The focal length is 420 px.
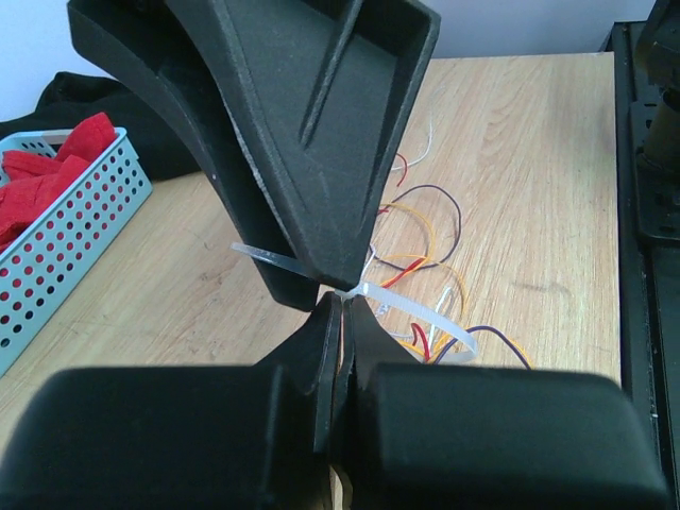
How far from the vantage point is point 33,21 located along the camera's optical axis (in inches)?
23.28

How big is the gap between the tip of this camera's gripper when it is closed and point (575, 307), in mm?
237

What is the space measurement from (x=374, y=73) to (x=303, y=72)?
23 mm

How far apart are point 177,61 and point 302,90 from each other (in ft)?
0.161

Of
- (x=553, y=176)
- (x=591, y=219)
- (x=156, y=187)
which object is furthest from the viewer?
(x=156, y=187)

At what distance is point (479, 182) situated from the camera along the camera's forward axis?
1.365ft

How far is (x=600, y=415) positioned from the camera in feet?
0.104

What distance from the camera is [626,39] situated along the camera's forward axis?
538mm

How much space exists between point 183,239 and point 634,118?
0.485 m

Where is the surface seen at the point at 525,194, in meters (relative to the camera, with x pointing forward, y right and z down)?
(0.390, 0.174, -0.058)

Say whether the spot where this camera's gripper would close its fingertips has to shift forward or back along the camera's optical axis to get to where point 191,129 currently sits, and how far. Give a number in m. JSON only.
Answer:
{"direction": "back", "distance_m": 0.023}

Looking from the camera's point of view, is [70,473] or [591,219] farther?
[591,219]

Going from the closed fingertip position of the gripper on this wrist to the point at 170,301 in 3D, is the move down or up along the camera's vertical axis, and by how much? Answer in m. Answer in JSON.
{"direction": "down", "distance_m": 0.025}

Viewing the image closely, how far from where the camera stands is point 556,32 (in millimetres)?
593

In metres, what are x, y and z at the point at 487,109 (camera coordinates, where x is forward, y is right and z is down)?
(0.497, 0.176, -0.175)

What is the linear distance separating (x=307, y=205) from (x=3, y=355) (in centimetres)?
41.9

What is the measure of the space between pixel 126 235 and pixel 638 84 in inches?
23.99

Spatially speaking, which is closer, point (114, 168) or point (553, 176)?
point (553, 176)

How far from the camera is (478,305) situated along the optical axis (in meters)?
0.323

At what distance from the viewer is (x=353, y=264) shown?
4.00 inches

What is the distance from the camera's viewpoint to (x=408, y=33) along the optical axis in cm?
11.7

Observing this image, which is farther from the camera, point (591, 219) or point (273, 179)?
point (591, 219)

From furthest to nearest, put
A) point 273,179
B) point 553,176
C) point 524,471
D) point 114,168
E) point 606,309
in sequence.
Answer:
point 114,168, point 553,176, point 606,309, point 273,179, point 524,471

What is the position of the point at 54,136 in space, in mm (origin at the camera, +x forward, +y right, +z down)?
(520, -362, -151)

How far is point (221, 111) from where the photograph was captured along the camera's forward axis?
12.9cm

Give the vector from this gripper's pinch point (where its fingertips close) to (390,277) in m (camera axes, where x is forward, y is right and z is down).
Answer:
(0.210, 0.049, 0.001)
